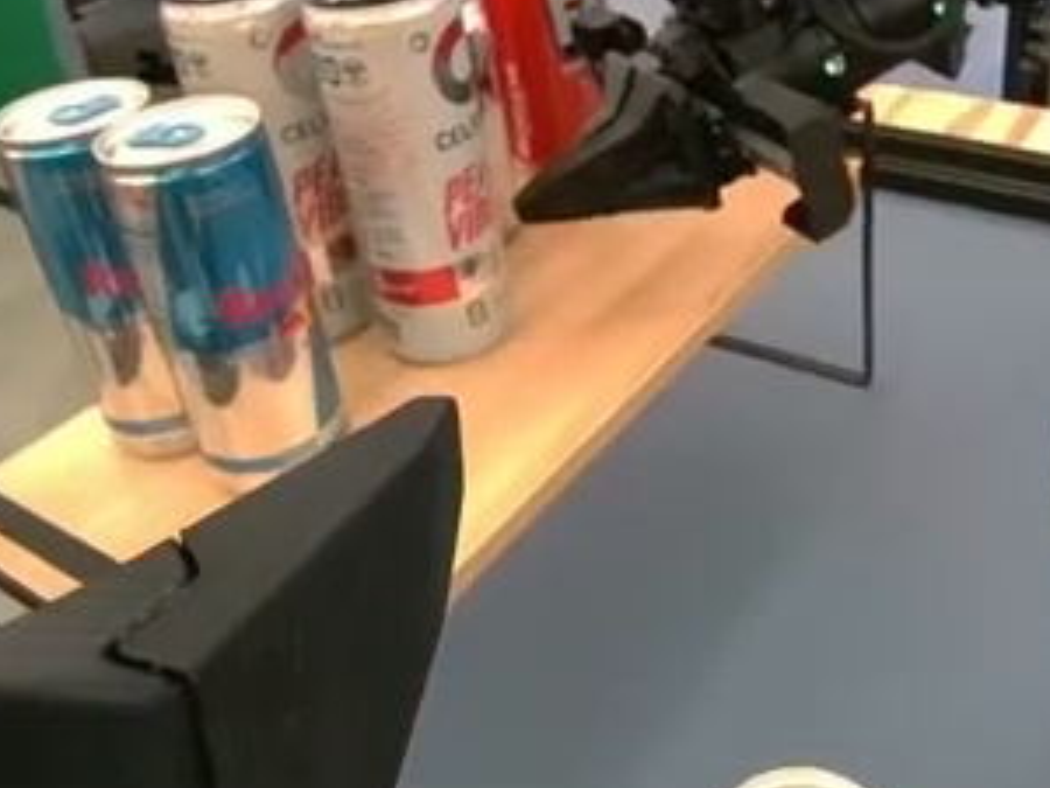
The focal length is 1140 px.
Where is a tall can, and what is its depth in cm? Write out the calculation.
Pixel: (183, 155)
Endpoints: (155, 312), (303, 260)
Apparent size = √((303 − 155)² + (312 − 260)²) = 157 px
Actual size ≈ 4.7 cm
Depth = focal length × actual size ÷ apparent size = 1140 × 4.7 ÷ 157 = 34.1 cm
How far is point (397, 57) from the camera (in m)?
0.389
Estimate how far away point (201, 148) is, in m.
0.337
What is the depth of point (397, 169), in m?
0.408
